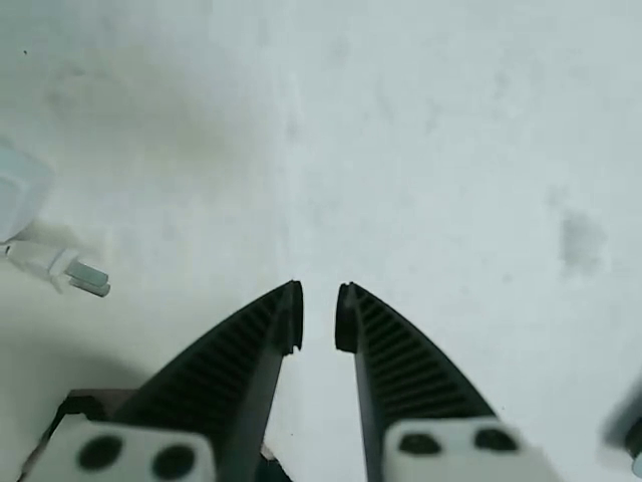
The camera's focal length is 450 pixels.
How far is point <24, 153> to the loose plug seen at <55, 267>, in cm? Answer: 5 centimetres.
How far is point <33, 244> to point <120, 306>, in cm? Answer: 4 centimetres.
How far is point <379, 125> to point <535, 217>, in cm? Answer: 8 centimetres.
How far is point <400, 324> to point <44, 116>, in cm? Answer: 16 centimetres.
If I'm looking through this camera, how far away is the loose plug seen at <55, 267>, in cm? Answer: 17 centimetres.
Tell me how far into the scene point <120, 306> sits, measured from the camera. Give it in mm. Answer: 204 millimetres.
